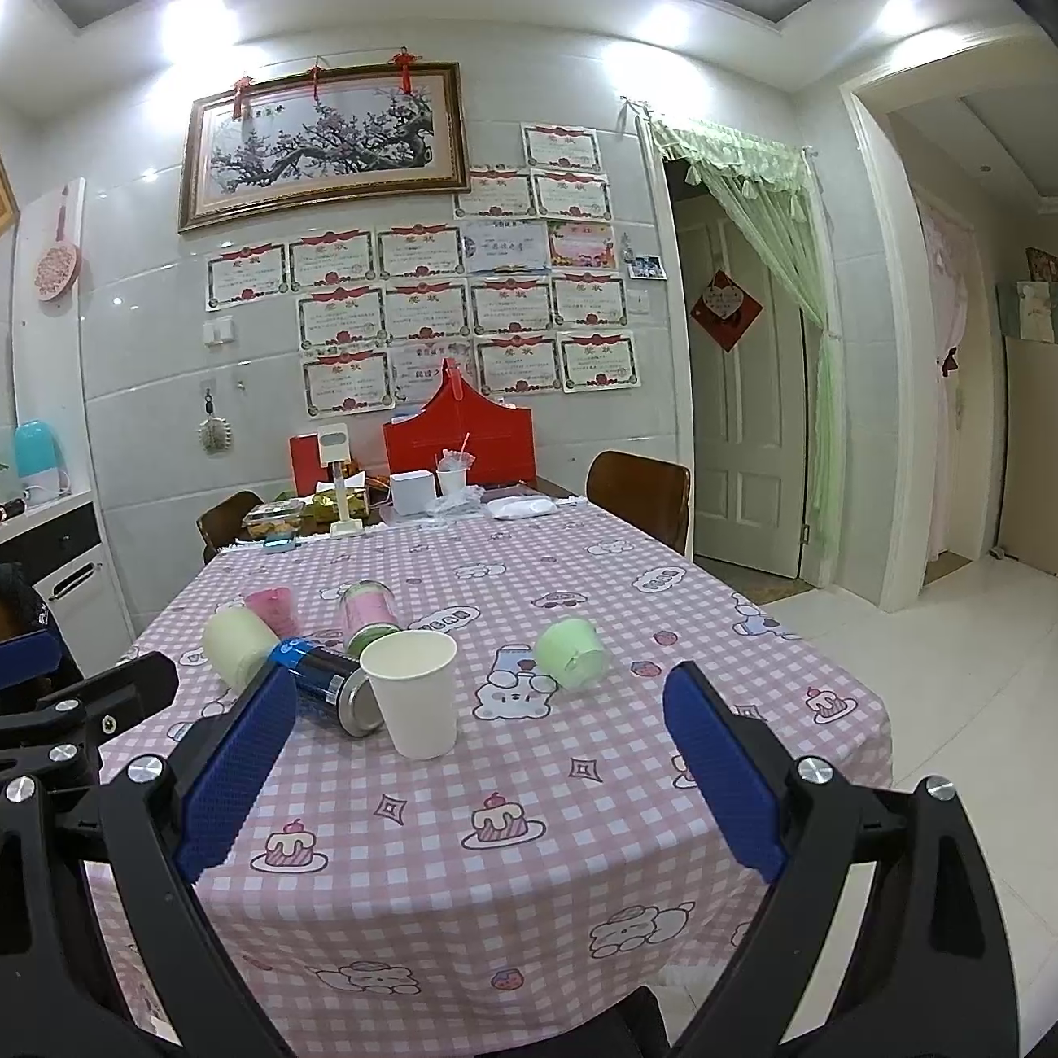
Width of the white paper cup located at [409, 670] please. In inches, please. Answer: 2.3 inches.
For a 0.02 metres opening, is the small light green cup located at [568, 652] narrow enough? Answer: Nope.
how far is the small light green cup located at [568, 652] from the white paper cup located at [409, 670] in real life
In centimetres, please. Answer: 14.2 centimetres.
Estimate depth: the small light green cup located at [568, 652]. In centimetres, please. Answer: 41.9 centimetres.
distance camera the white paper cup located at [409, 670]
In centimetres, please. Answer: 35.9 centimetres.
